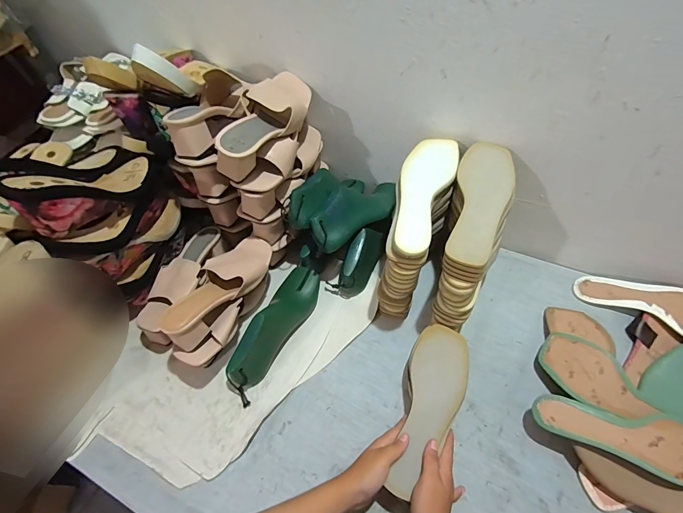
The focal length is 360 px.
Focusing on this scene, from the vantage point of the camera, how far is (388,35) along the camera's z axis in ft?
1.699

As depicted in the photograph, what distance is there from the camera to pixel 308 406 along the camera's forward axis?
0.593 meters

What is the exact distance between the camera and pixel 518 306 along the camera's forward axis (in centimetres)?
66.7

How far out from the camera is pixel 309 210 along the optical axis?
25.15 inches

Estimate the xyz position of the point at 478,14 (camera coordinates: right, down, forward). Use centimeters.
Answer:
(17.2, -30.2, 44.5)

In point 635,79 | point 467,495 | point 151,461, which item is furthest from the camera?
point 151,461

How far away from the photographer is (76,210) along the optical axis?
20.35 inches

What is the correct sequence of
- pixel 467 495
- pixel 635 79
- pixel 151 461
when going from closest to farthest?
pixel 635 79 → pixel 467 495 → pixel 151 461

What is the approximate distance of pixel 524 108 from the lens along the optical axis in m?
0.507

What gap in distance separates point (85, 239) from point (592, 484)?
82.9 cm

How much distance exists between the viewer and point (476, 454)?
53.7 centimetres

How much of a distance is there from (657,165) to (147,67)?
743 mm

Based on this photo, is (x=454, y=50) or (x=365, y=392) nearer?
(x=454, y=50)

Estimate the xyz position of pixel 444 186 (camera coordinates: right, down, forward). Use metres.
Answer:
(0.157, -0.107, 0.543)

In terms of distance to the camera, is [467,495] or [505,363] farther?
[505,363]

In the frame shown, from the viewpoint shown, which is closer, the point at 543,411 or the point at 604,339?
the point at 543,411

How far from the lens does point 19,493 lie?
3.685ft

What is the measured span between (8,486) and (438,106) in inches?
63.38

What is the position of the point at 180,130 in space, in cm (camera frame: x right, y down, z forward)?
(-24.3, -19.0, 53.7)

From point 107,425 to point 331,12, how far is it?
752 millimetres

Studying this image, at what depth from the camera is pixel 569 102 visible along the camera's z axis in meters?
0.476

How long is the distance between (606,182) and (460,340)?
0.327 m
